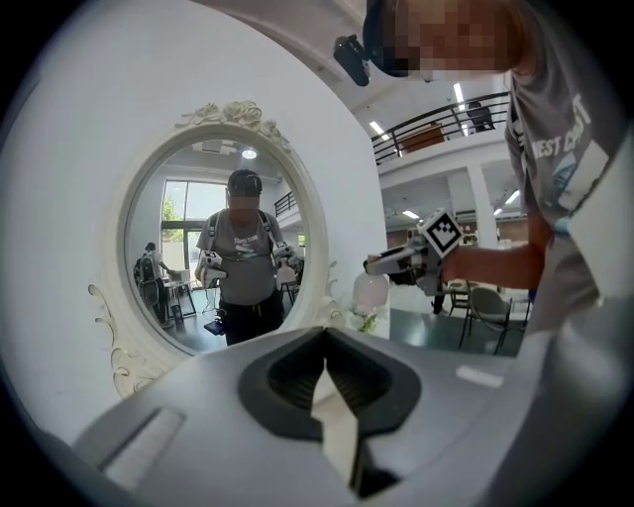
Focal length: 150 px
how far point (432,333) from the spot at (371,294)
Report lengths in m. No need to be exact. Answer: The spot at (371,294) lies at a distance from point (432,333) of about 2.45 m.
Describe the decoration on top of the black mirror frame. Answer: The frame is white, with ornate carving on top.
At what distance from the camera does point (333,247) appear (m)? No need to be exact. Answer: Point (333,247) lies at roughly 0.53 m from the camera.
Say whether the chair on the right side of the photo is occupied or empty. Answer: Empty
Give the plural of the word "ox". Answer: Oxen
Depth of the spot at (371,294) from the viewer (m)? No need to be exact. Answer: The z-distance from the camera to the spot at (371,294) is 0.31 m.
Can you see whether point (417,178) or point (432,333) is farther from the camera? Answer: Of point (417,178) and point (432,333), the one sitting further away is point (417,178).
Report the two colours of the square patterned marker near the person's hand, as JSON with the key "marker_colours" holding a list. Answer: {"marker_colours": ["black", "white"]}
